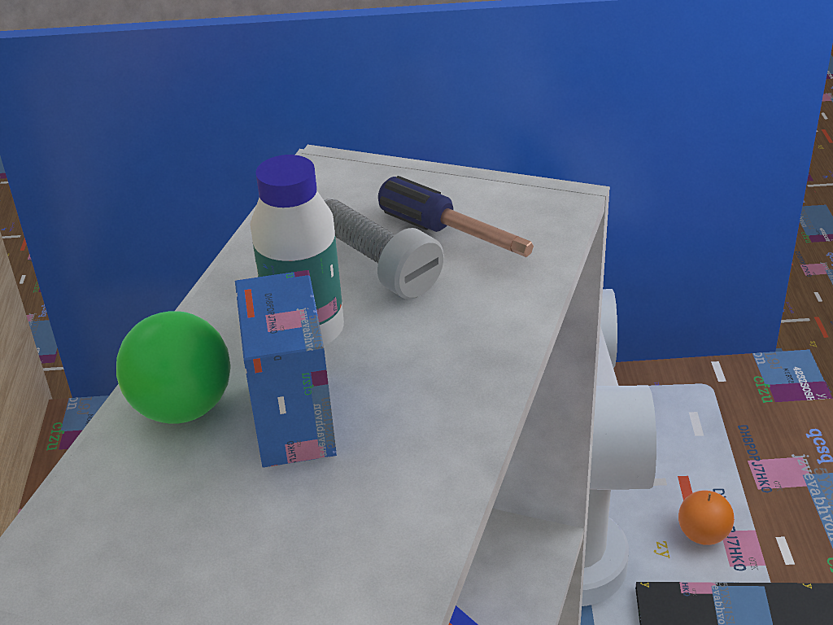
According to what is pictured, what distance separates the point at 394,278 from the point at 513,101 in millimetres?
890

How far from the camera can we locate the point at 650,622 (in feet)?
4.164

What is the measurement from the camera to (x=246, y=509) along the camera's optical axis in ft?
1.885

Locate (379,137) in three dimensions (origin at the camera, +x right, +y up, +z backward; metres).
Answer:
(-0.047, 0.223, -1.542)

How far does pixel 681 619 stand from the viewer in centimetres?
127.1

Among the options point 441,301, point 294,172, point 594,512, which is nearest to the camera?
point 294,172

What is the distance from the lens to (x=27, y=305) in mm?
3273

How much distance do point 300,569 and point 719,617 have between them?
84.0cm

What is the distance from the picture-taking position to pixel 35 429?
1.537m

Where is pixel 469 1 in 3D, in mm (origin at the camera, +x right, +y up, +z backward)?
(186, 1085, -4231)

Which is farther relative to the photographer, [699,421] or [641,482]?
[699,421]

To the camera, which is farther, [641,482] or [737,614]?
[737,614]

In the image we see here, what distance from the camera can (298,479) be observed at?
1.930 feet

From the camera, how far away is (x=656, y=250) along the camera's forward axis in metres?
1.675

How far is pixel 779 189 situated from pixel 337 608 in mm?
1247

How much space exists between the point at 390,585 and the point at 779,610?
858 mm

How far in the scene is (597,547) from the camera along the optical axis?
1.290 meters

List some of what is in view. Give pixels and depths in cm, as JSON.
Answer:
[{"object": "box", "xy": [285, 368], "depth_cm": 55.9}, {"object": "bottle", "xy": [298, 234], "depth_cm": 62.0}]
